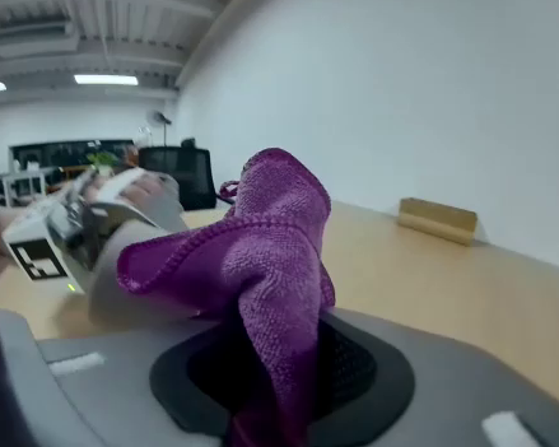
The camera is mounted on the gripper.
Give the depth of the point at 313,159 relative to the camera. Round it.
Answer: Approx. 90 centimetres
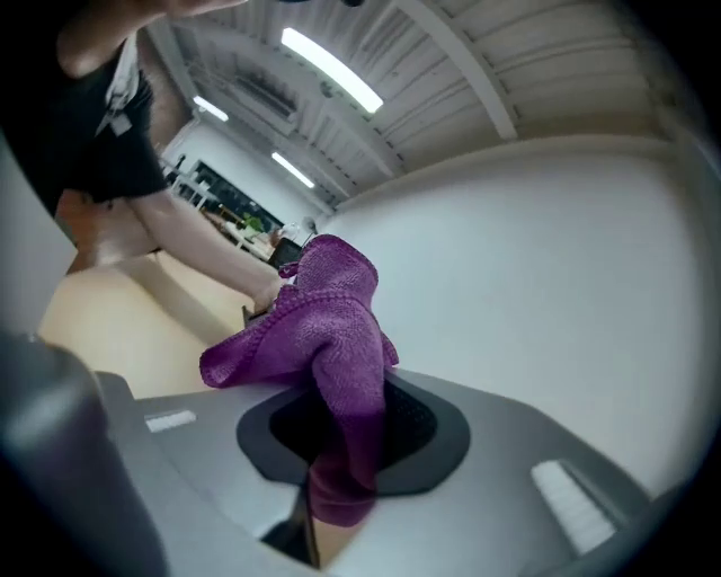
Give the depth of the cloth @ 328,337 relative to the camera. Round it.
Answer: Approx. 7 centimetres
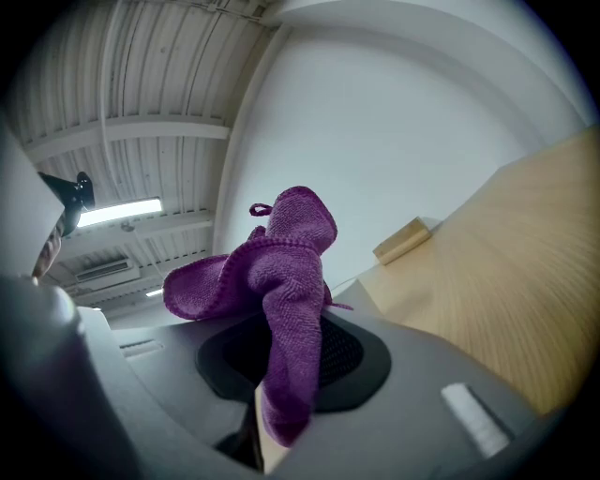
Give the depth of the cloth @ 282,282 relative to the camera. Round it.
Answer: Approx. 7 centimetres
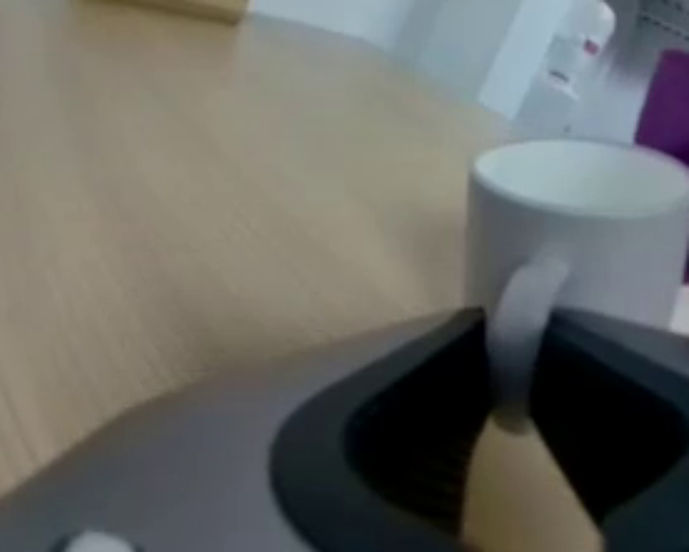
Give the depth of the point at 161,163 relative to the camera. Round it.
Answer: Approx. 20 centimetres
